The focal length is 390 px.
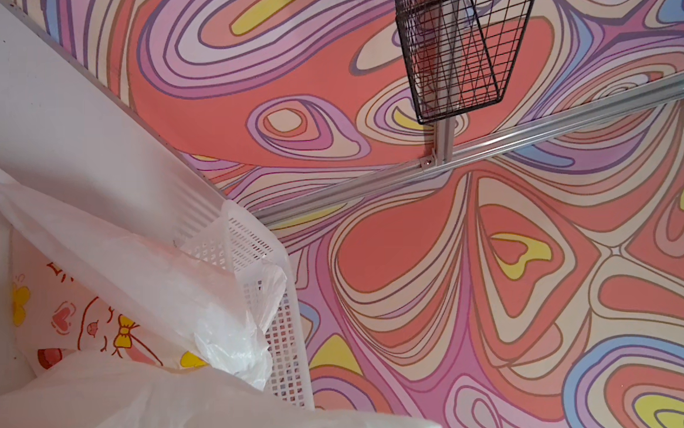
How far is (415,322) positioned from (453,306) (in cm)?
7.7

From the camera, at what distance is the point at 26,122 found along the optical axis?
0.352m

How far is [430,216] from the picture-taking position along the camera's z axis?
87.5cm

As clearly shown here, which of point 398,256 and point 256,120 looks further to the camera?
point 398,256

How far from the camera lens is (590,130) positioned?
0.879m

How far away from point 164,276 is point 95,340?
0.223 ft

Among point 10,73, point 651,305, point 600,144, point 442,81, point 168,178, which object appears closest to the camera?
point 10,73

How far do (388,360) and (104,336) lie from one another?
0.604m

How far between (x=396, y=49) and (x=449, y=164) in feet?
1.051

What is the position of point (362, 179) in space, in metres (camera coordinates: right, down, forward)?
(0.040, -0.069, 0.917)

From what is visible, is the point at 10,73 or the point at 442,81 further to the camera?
the point at 442,81

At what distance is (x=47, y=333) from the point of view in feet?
0.888

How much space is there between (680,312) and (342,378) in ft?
1.911

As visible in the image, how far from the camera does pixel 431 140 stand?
86.0 centimetres

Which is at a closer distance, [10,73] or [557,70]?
[10,73]

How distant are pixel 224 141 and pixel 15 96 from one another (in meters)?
0.358

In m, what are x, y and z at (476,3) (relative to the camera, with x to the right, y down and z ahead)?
(0.178, -0.266, 0.598)

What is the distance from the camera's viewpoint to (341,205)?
0.924 m

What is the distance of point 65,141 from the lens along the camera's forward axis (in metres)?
0.396

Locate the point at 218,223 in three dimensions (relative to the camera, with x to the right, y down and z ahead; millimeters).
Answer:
(-165, 12, 507)

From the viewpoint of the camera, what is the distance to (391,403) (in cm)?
74.6

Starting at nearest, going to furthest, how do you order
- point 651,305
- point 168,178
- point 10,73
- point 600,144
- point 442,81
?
point 10,73 < point 168,178 < point 442,81 < point 651,305 < point 600,144

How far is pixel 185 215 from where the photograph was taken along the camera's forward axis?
1.991 ft
